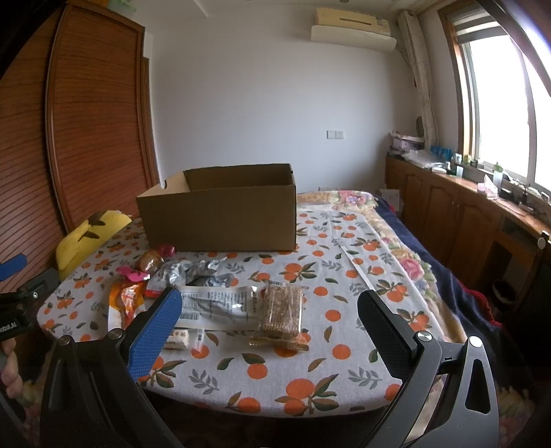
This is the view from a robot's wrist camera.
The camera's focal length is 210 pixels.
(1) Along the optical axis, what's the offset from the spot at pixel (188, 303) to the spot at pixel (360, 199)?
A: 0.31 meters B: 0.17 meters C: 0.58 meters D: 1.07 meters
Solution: D
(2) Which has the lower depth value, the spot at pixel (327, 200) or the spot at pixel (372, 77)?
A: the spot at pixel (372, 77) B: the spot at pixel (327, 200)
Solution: B
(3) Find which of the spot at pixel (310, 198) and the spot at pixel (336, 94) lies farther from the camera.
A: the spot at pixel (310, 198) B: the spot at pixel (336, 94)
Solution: B
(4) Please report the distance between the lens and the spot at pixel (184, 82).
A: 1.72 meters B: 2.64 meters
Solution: A
